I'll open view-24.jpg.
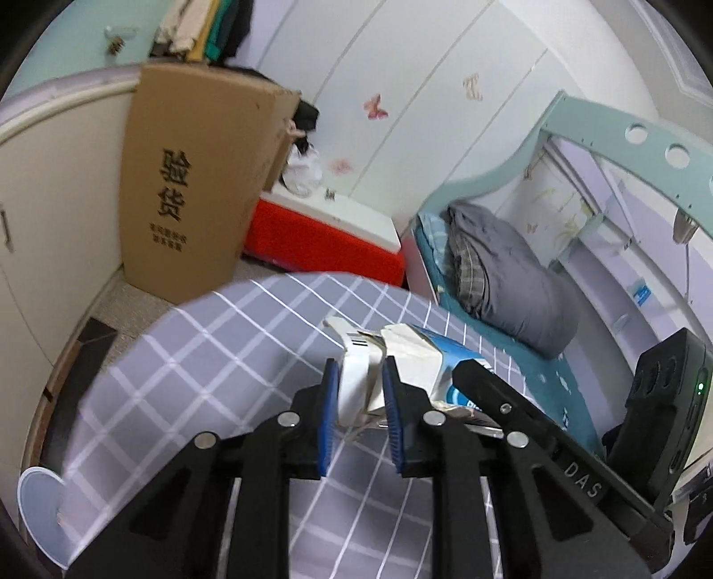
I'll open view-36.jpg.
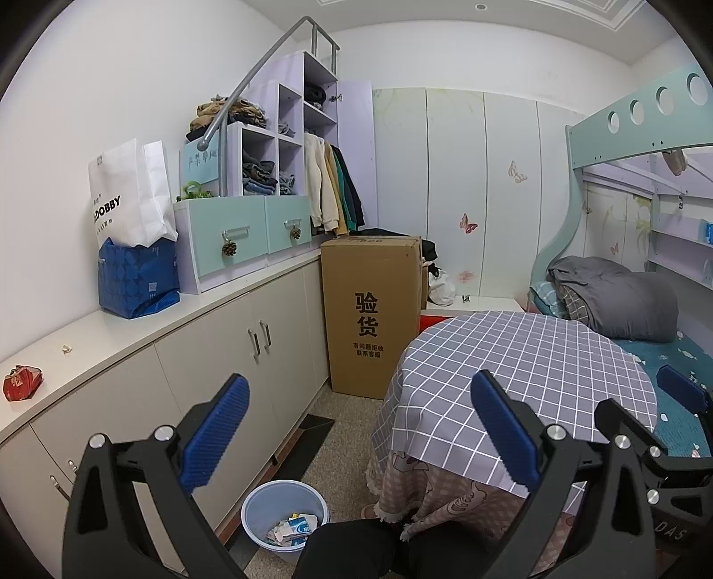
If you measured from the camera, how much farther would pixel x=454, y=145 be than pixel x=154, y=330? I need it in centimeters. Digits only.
102.0
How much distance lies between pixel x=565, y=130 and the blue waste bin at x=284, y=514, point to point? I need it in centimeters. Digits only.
254.4
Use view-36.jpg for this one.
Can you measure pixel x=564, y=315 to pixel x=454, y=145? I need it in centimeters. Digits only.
124.7
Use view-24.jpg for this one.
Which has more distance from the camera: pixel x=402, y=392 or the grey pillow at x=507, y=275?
grey pillow at x=507, y=275
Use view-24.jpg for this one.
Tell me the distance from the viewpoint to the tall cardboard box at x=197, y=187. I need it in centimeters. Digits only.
61.4
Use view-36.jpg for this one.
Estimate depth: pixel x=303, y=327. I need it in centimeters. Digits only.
118.1
